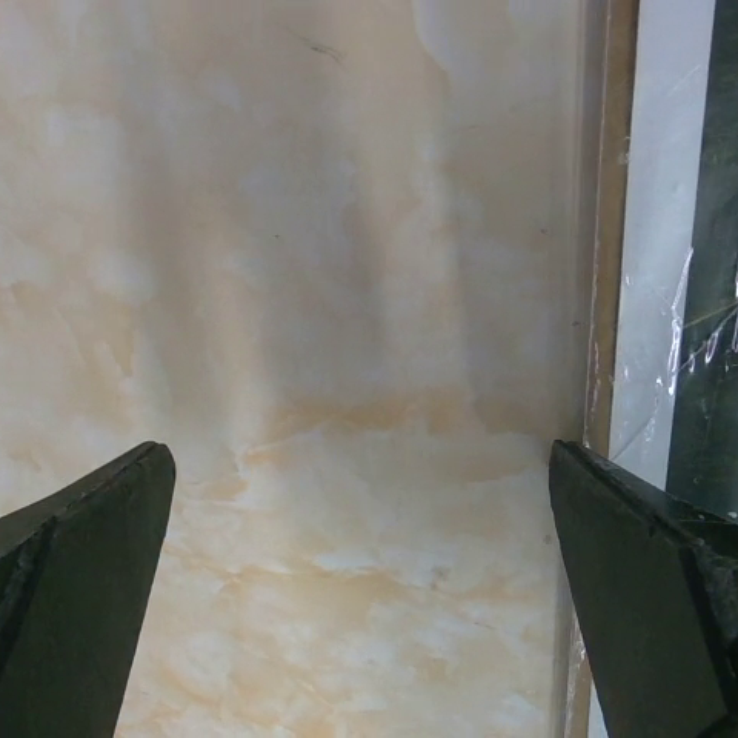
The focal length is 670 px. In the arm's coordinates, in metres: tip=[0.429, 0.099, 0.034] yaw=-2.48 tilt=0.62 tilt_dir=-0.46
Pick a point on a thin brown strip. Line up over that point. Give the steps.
Thin brown strip: at (608, 231)
Going straight down, the gripper lands at: (377, 431)
Error right in the image ≈ 0.048 m
Error up in the image ≈ 0.050 m
Image right, in the arm's axes = (cos(yaw), sin(yaw)) = (cos(-2.48), sin(-2.48)) = (-0.789, -0.614)
Image up, in the arm's axes = (-sin(yaw), cos(yaw)) = (0.614, -0.789)
Move = error right × image right + error up × image up = 0.048 × (-0.789, -0.614) + 0.050 × (0.614, -0.789) = (-0.007, -0.069) m
Goal = tip + move = (0.429, 0.099) + (-0.007, -0.069) = (0.422, 0.030) m
Distance to move = √((-0.007)² + (-0.069)²) = 0.069 m
Lined up before moving (within 0.02 m)? 0.069 ≥ 0.02, so no
